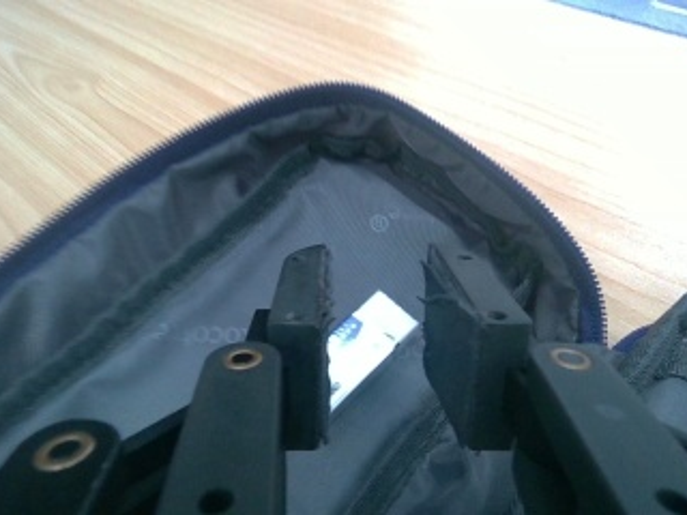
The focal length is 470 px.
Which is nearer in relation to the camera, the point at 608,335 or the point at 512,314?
the point at 512,314

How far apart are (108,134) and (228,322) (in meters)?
0.14

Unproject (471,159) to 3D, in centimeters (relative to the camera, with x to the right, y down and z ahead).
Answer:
(4.1, -3.1, 14.9)

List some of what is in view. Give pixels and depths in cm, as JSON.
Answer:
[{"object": "pouch", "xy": [151, 280], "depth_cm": 15.3}, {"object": "blue label", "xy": [372, 331], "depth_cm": 14.2}]

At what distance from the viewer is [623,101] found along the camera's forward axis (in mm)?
212

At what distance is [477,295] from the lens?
8.0 cm

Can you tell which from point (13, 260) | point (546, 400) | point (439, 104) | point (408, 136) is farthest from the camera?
point (439, 104)

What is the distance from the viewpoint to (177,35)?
27.5 centimetres

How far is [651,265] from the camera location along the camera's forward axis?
0.17 metres

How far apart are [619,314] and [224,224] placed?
13.8cm

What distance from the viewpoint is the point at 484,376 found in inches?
2.90

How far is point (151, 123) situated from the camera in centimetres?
23.1

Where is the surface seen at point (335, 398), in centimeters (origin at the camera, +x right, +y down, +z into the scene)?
(-0.2, 4.0, 13.2)

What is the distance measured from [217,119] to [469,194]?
0.286 feet

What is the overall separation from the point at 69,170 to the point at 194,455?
21.0 cm

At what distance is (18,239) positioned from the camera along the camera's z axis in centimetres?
19.7

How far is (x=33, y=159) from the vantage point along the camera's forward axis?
22.4cm

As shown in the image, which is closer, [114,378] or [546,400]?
[546,400]
